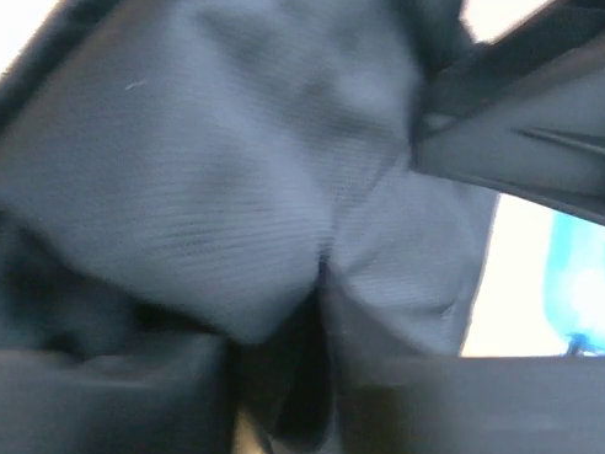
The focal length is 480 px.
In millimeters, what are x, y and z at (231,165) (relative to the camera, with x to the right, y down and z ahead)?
(-16, -14, 110)

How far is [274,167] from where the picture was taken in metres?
0.124

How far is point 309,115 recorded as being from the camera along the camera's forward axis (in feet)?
0.465

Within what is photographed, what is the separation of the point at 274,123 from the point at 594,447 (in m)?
0.111

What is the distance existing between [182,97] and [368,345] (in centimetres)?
6.3

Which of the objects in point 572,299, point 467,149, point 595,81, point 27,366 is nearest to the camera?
point 27,366

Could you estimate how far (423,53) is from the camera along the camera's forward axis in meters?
0.194

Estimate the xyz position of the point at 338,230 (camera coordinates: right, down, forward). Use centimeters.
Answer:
(1.1, 0.1, 15.0)

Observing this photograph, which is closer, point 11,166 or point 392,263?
point 11,166

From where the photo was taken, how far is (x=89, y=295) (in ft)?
0.357

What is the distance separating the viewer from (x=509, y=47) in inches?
7.72

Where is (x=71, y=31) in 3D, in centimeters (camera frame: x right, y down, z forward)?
(-5.1, -4.4, 10.5)

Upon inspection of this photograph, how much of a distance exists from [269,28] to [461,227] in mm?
135

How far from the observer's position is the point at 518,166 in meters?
0.165

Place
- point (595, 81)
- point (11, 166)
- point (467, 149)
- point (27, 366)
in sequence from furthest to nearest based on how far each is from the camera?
1. point (467, 149)
2. point (595, 81)
3. point (11, 166)
4. point (27, 366)

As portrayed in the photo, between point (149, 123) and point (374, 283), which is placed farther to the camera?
point (374, 283)

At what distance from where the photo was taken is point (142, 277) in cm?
9.6

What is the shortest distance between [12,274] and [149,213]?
3.5cm

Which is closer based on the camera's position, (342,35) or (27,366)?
(27,366)

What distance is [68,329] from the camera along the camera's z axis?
4.31 inches

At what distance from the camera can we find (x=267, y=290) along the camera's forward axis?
0.379ft

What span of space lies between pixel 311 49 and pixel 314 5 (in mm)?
13
